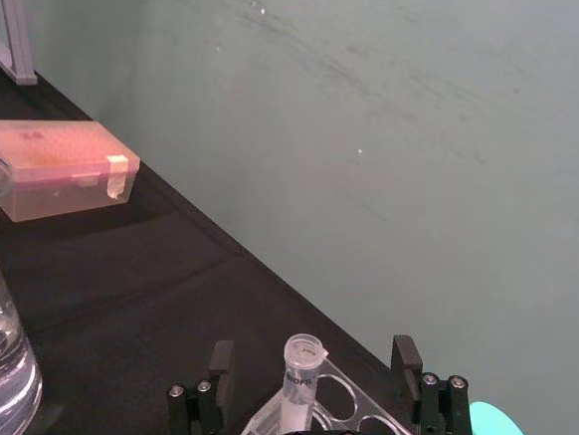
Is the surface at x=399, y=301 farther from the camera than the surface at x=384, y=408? yes
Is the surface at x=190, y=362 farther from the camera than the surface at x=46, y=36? no
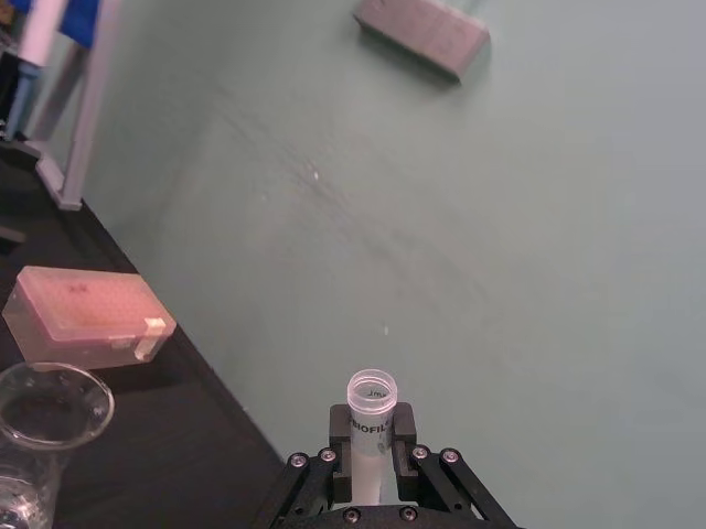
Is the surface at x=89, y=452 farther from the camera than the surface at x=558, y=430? no
